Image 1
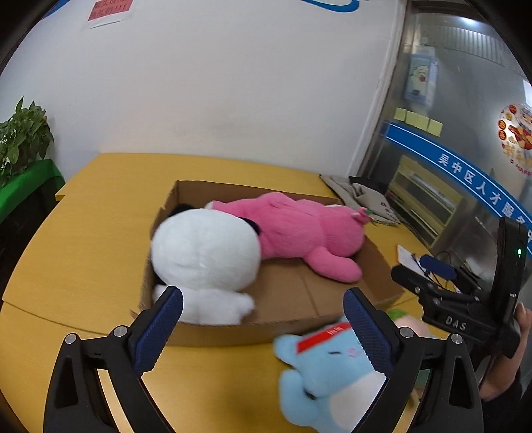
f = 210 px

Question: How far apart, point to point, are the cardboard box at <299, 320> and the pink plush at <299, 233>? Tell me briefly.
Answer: The distance is about 17.9 cm.

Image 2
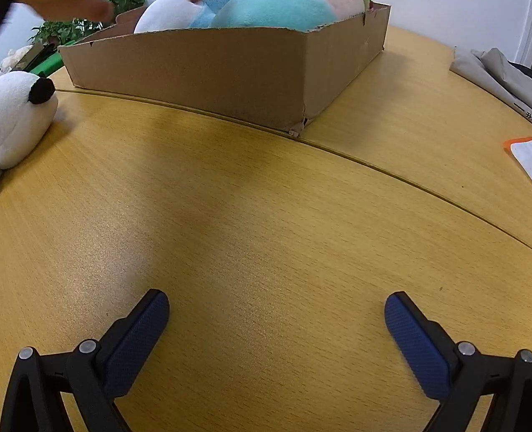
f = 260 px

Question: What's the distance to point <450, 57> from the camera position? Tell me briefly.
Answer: Somewhere near 39.6 cm.

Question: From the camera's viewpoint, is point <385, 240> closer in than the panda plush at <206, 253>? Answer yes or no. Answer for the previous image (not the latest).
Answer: No.

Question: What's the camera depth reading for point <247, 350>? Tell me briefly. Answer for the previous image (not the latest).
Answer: Close to 26.3 cm.

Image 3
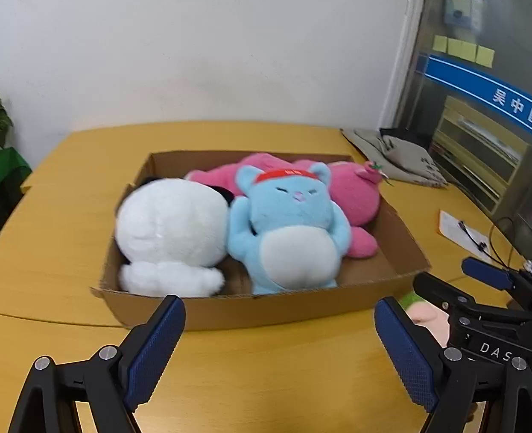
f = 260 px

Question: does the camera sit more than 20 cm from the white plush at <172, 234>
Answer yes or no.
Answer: Yes.

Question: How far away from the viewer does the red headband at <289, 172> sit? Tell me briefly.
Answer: 35.5 cm.

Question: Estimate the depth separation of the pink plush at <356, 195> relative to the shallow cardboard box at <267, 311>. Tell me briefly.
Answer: Looks like 12.6 cm.

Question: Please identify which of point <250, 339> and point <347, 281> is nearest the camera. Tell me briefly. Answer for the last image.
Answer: Point <250, 339>, it seems.

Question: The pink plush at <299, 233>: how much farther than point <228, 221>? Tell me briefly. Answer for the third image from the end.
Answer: Just about 10.2 cm.

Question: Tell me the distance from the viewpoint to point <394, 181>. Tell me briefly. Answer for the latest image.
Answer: I'd say 70.6 cm.

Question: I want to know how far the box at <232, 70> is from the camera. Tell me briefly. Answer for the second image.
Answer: Looks like 16.4 cm.

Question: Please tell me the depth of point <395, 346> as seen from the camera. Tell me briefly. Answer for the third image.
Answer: Its depth is about 8.9 cm.

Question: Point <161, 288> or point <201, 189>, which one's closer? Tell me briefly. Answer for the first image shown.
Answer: It looks like point <161, 288> is nearer.

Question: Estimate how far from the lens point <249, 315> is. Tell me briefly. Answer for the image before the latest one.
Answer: Its depth is about 11.8 cm.

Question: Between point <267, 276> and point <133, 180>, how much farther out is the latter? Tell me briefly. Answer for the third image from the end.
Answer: Point <133, 180> is farther by 16.9 cm.

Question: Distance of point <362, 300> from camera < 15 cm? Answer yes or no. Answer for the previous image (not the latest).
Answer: Yes.

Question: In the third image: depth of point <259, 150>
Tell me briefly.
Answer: Point <259, 150> sits about 74.5 cm away.

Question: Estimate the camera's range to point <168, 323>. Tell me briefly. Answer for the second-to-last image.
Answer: I'd say 11.5 cm.

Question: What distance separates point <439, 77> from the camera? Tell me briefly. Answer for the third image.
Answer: About 79.3 cm.

